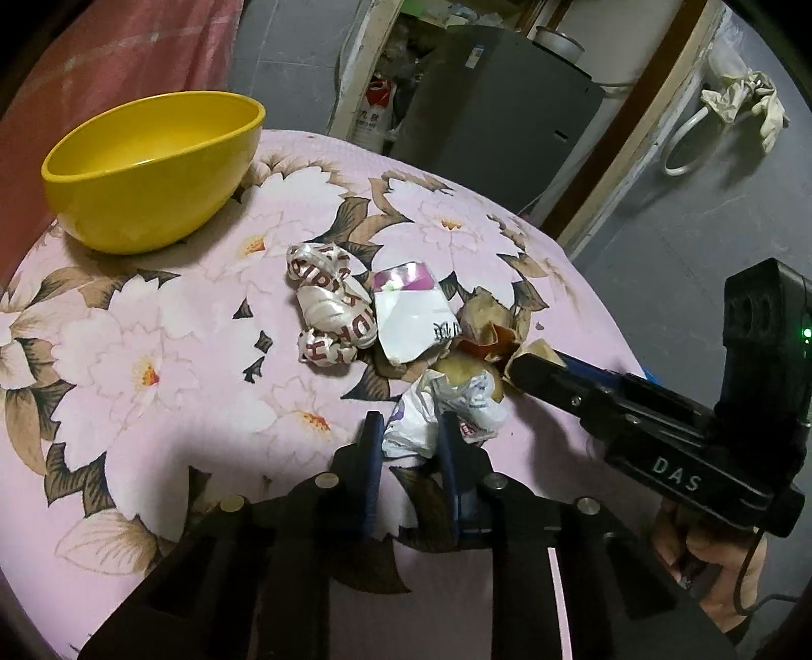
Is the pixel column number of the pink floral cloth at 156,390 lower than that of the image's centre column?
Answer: yes
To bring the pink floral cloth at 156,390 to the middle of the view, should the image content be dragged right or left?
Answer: right
